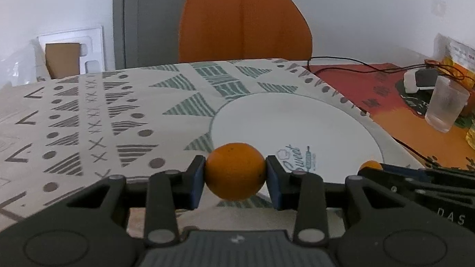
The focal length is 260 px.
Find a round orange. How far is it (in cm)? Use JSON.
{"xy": [234, 168], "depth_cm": 13.0}
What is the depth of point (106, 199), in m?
0.074
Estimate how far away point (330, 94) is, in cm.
45.3
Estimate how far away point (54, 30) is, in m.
1.267
